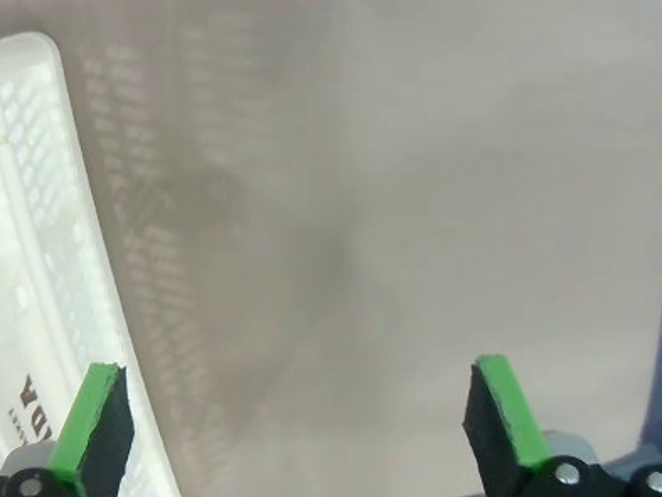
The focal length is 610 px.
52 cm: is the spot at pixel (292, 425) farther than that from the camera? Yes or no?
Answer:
No.
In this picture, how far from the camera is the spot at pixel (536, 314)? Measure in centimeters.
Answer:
About 38.3 cm.
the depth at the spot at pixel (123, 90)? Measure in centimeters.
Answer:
About 31.6 cm.
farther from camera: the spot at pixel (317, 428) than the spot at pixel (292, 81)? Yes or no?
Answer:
Yes.
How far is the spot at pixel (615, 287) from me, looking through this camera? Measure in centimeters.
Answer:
About 38.0 cm.
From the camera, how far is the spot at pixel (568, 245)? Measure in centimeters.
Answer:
About 36.6 cm.
